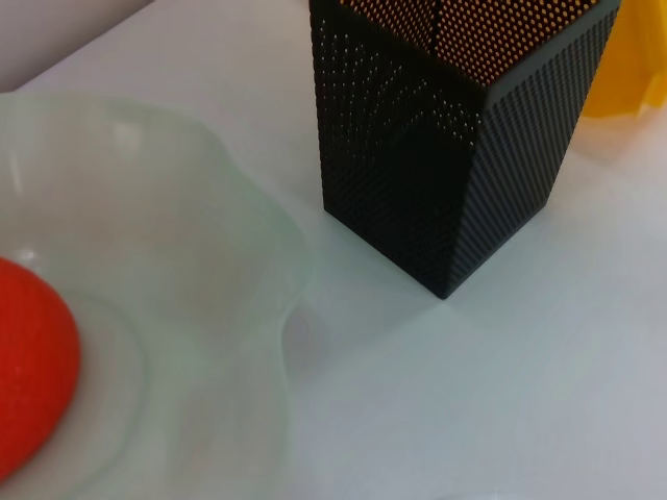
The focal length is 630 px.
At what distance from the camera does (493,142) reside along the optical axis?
0.194 metres

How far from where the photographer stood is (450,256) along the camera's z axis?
23.2 centimetres

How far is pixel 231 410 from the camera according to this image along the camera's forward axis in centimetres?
23.2

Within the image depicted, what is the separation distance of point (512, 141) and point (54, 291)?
0.174m

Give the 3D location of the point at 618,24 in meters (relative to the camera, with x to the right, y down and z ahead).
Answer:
(0.113, -0.089, 0.249)

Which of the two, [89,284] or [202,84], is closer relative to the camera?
[89,284]

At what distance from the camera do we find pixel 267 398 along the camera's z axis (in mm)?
233

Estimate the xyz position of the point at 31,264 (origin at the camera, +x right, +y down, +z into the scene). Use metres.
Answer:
(-0.125, 0.005, 0.273)

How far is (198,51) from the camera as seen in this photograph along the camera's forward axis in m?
0.358

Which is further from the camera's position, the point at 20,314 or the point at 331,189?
the point at 331,189

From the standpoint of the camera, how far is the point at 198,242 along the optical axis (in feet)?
0.823

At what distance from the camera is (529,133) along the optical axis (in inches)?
8.36

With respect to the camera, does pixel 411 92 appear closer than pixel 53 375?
Yes

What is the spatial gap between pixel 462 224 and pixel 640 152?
13.3 cm

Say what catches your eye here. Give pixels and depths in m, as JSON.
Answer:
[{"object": "pen holder", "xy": [459, 155], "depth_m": 0.194}, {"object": "orange", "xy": [32, 365], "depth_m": 0.213}]

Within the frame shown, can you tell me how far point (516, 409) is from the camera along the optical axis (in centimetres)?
23.0

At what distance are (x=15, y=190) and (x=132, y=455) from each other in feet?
0.392

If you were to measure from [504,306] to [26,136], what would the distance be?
0.664ft
